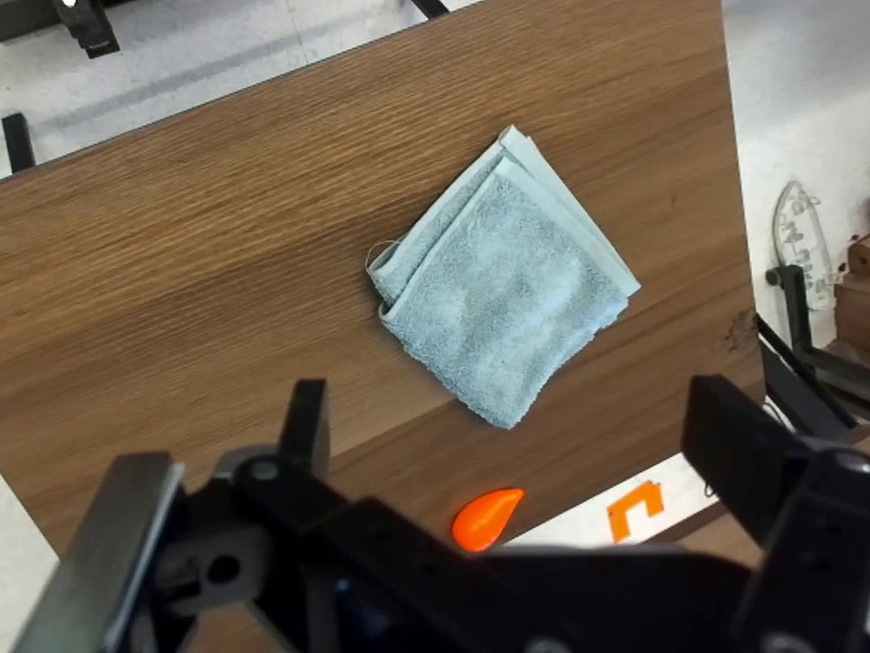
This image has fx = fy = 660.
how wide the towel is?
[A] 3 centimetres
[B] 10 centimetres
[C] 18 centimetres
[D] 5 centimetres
C
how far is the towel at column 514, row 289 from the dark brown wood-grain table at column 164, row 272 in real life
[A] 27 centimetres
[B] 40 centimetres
A
